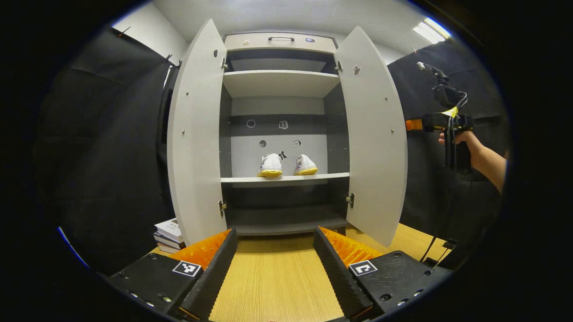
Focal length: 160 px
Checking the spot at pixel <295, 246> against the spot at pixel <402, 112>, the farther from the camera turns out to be the spot at pixel <295, 246>.
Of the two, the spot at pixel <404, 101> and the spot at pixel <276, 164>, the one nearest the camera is the spot at pixel <276, 164>.
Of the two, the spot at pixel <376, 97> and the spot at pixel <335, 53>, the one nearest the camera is the spot at pixel <376, 97>.
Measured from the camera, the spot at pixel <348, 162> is 0.529 meters away.
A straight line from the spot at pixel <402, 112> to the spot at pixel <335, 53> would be 0.444 meters long.
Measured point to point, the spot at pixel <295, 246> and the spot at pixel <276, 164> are 0.377 meters apart.
